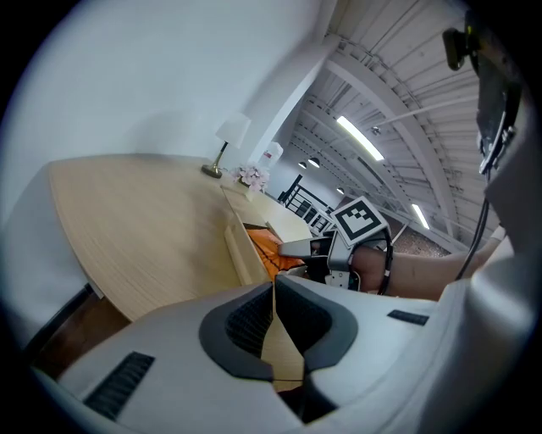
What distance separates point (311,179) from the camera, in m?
4.341 metres

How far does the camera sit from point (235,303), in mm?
67 millimetres

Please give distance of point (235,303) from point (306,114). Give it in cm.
371.1 centimetres

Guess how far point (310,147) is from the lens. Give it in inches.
160.8 inches

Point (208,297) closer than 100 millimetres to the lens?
yes

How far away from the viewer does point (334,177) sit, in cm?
418.7 centimetres

